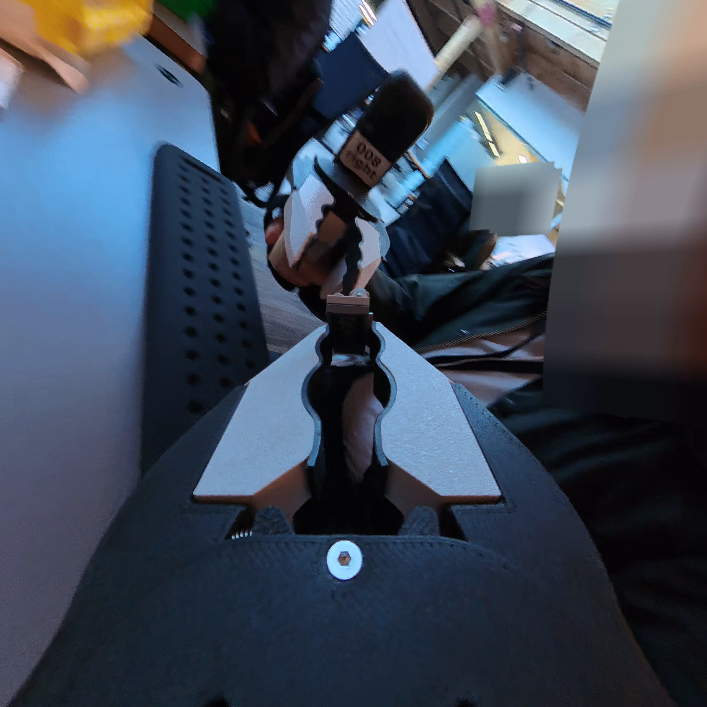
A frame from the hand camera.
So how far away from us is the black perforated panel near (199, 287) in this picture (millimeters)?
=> 266 mm
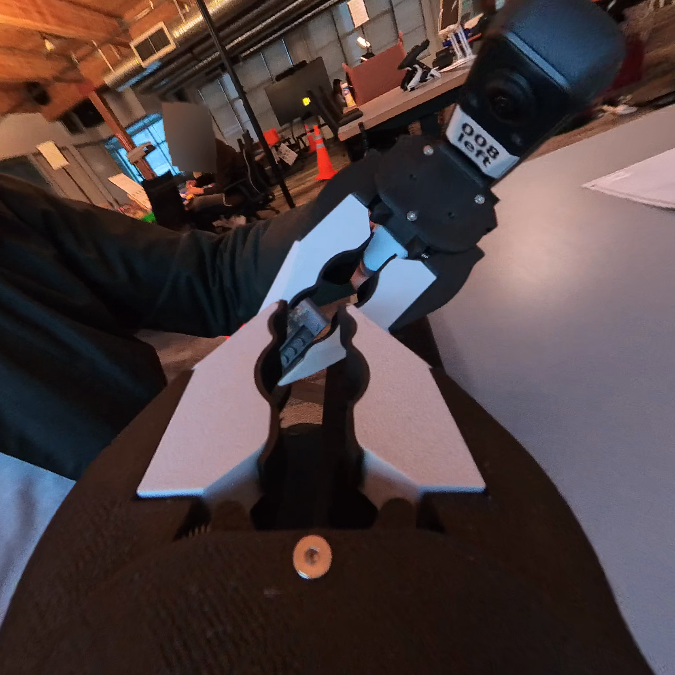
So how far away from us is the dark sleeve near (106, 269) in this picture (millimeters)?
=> 348 mm
